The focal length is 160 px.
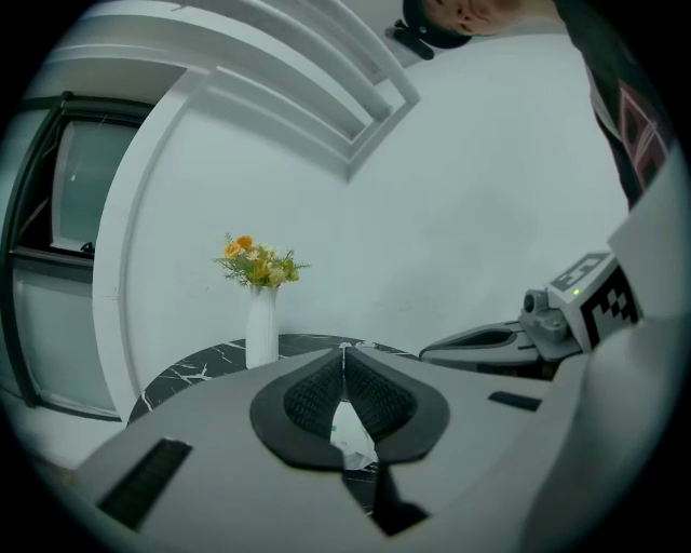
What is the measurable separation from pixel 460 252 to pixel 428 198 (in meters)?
0.27

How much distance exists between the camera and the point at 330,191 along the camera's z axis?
2.894 ft

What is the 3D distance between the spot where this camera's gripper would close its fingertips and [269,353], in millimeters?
383

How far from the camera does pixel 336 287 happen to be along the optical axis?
3.031 ft

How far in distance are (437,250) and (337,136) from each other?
986 millimetres

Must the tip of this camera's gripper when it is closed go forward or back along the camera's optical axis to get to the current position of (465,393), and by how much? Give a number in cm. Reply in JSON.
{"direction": "back", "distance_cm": 6.5}

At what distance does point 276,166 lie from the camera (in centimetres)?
64.7

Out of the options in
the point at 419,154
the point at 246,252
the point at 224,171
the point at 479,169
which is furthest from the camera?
the point at 419,154

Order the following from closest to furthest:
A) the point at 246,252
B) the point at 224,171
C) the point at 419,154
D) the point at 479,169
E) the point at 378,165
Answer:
1. the point at 246,252
2. the point at 479,169
3. the point at 224,171
4. the point at 419,154
5. the point at 378,165

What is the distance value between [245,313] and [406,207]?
2.672ft

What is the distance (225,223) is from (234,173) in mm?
214

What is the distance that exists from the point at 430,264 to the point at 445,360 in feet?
1.76

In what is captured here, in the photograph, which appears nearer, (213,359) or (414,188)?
(213,359)

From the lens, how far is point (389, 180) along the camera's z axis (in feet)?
2.44

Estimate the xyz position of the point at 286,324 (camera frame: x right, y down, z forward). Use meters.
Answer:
(-0.269, 0.236, 0.711)

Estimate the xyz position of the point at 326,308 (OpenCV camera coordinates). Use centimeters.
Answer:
(-10.0, 19.1, 87.6)

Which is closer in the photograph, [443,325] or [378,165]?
[443,325]

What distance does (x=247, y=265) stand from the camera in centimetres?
35.3

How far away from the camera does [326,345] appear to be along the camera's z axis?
2.081 ft

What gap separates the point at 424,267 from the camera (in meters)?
0.60

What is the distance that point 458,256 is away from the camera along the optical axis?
1.661 ft

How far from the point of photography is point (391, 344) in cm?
66.2

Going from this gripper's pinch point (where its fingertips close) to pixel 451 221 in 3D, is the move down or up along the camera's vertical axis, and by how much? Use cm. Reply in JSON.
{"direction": "up", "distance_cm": 24.7}

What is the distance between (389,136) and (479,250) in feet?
2.62

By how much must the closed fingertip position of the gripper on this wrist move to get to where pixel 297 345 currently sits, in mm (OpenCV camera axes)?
(-197, 232, 495)

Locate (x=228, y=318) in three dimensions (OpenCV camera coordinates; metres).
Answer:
(-0.445, 0.170, 0.533)

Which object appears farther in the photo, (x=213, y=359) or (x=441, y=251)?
(x=441, y=251)
